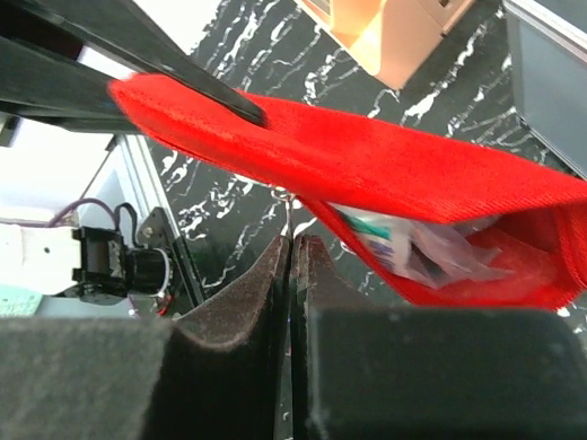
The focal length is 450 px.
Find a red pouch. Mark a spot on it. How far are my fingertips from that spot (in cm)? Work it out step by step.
Where the fingertips would meet: at (293, 241), depth: about 14.9 cm
Red pouch: at (569, 237), depth: about 15.4 cm
Forward = object depth - fingertip depth = 15.4 - 14.9 = 0.5 cm
Right of the fingertips: about 9.6 cm
Down from the fingertips: about -0.1 cm
Straight-line distance = sqrt(forward^2 + right^2 + down^2) = sqrt(0.5^2 + 9.6^2 + (-0.1)^2) = 9.6 cm
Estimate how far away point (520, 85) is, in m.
0.26
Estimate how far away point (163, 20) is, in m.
0.66
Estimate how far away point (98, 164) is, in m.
0.82
